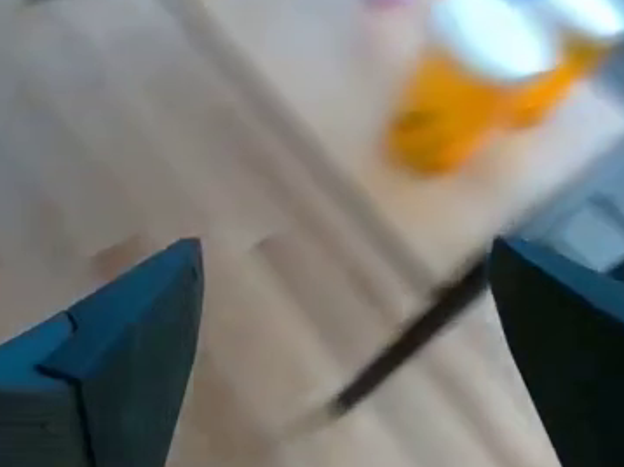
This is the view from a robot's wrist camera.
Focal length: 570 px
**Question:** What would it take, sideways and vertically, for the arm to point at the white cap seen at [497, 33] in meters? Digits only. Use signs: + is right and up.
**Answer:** [+0.065, +0.027]

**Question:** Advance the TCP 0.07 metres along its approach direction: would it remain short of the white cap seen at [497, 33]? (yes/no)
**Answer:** yes

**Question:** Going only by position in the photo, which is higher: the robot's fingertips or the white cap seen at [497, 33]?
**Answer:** the white cap seen at [497, 33]

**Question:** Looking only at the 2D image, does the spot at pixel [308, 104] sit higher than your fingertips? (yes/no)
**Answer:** yes

